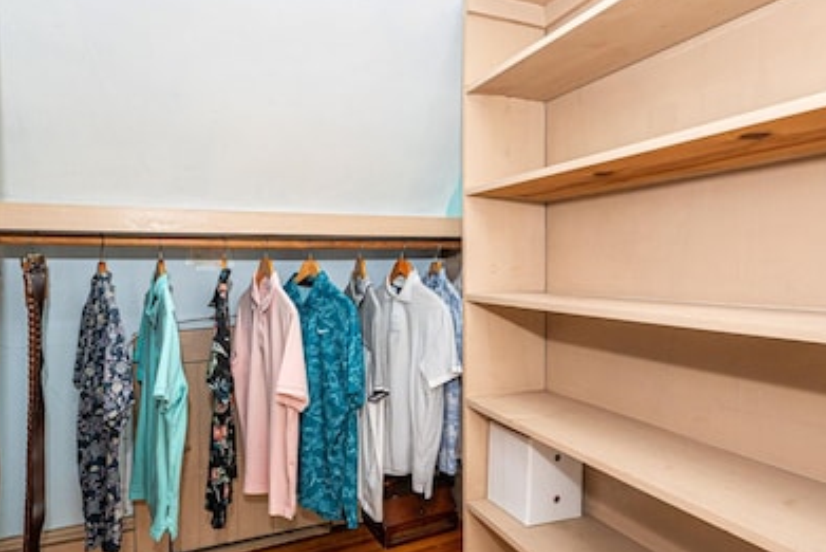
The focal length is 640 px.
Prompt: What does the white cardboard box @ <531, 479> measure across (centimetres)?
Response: 20.7

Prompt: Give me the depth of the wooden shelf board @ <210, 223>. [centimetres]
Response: 186.4

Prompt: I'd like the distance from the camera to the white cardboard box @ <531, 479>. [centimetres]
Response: 170.7

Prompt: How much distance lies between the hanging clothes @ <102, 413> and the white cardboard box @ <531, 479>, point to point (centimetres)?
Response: 117.7

